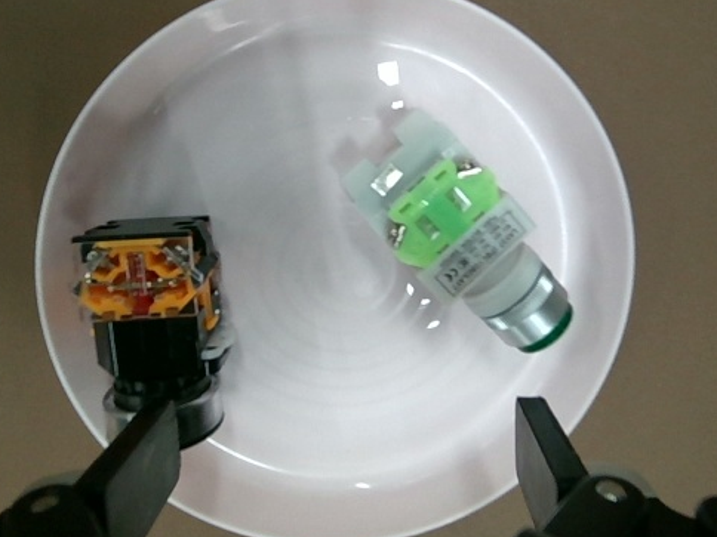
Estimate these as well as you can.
Give the two-axis move, ignoring depth, that centers the gripper on the white plate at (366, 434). No need to be exact.
0 inches to the right, 1 inch down
the depth at the white plate? No need to be exact.
8 inches
